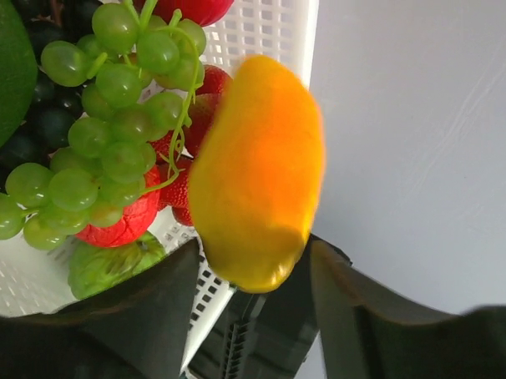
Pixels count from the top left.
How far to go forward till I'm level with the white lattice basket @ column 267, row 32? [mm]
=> 165 mm
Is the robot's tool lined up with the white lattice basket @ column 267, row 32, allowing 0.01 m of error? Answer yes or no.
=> no
